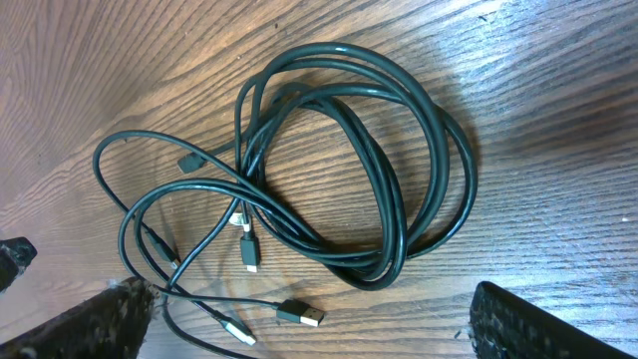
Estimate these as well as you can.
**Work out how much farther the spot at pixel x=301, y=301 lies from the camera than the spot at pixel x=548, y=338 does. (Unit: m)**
About 0.160 meters further away.

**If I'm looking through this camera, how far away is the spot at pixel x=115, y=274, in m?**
The camera is 0.410 meters from the spot at pixel x=115, y=274.

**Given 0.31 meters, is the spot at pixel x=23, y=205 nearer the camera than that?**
no

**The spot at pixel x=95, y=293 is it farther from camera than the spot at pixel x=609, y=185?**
yes

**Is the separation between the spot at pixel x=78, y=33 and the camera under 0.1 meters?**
no

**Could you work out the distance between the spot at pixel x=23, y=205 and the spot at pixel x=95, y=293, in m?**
It's about 0.218 meters.

